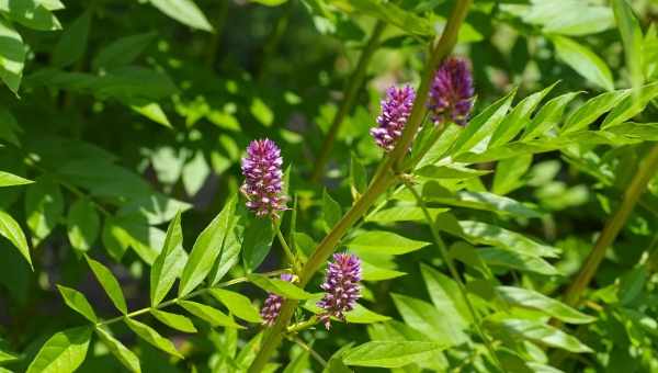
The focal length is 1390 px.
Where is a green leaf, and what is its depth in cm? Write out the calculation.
Position in the image: (477, 201)
Edge pixels: (422, 190), (541, 214)
Size in pixels = sqrt((541 - 422)^2 + (214 - 190)^2) = 121 px
Actual size ≈ 6.5 cm
Distance from the camera = focal length * actual size / size in pixels = 1390 * 6.5 / 121 = 74.7 cm
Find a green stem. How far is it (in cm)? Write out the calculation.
Position in the image: (183, 298)
Edge pixels: (95, 325), (286, 270)
Size in pixels = sqrt((286 - 95)^2 + (325 - 270)^2) = 199 px
Actual size ≈ 10.9 cm
Distance from the camera = focal length * actual size / size in pixels = 1390 * 10.9 / 199 = 76.1 cm
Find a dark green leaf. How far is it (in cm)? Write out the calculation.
Position in the image: (390, 353)
Edge pixels: (343, 358), (444, 347)
Size in pixels = sqrt((444 - 343)^2 + (358 - 347)^2) = 102 px
Actual size ≈ 5.6 cm
Distance from the camera = focal length * actual size / size in pixels = 1390 * 5.6 / 102 = 76.3 cm
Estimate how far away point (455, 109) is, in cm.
66.6
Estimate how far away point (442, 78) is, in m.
0.666
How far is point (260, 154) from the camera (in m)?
0.736
